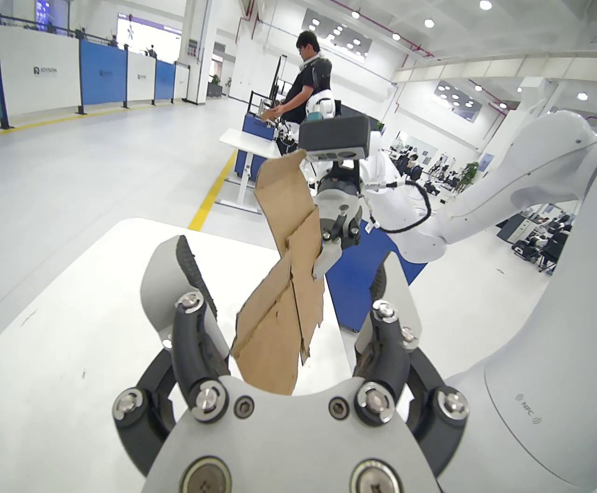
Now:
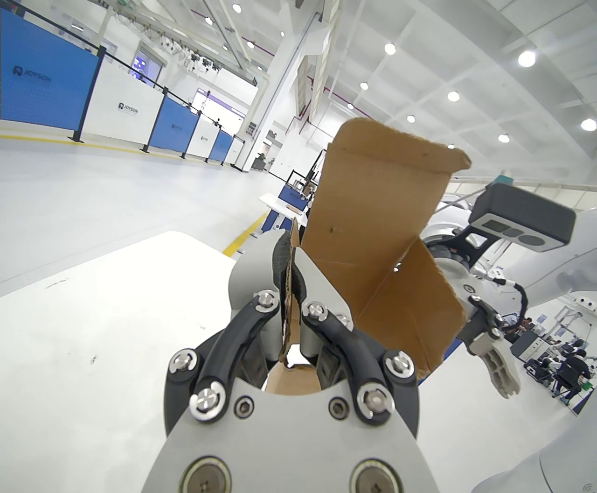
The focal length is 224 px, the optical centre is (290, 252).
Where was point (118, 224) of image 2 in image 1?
[84, 209]
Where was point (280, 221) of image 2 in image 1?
[249, 161]
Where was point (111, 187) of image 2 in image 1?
[61, 169]
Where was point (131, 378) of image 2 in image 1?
[120, 379]
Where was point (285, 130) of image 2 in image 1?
[233, 37]
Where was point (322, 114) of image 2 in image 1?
[274, 6]
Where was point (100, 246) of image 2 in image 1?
[75, 237]
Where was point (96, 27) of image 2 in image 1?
out of view
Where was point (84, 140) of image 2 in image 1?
[14, 125]
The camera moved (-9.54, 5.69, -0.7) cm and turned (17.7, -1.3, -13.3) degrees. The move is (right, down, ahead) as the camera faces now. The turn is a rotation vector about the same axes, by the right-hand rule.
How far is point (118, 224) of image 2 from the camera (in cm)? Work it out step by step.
In image 1: (84, 209)
Lens distortion: too large to triangulate
Estimated depth ≈ 169.9 cm
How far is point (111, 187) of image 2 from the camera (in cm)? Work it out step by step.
In image 1: (61, 169)
Lens distortion: too large to triangulate
Estimated depth ≈ 213.5 cm
